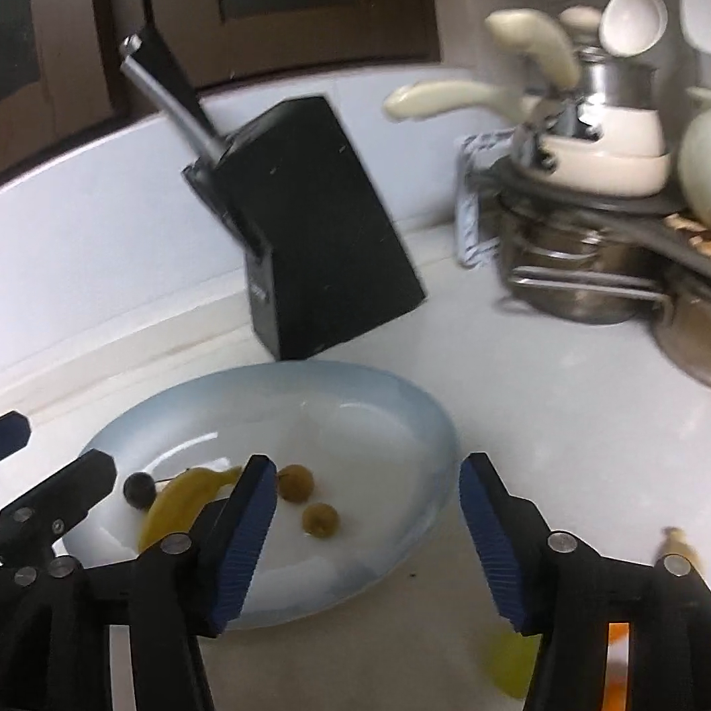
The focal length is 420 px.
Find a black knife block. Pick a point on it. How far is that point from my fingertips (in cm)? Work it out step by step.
Where the fingertips would meet: at (370, 467), depth ~ 12.9 cm
Black knife block: at (329, 272), depth ~ 35.5 cm
Forward = object depth - fingertip depth = 35.5 - 12.9 = 22.6 cm
Right of the fingertips ~ -3.4 cm
Down from the fingertips ~ -10.7 cm
Total distance = sqrt(forward**2 + right**2 + down**2) = sqrt(22.6**2 + (-3.4)**2 + (-10.7)**2) = 25.2 cm
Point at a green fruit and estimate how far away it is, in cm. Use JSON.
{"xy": [512, 656], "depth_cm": 14.1}
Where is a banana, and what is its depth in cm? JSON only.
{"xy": [176, 508], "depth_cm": 23.8}
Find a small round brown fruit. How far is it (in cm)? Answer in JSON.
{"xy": [318, 517], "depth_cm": 23.3}
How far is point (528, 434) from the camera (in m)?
0.29
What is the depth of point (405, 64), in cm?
43.1
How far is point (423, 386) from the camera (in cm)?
34.7
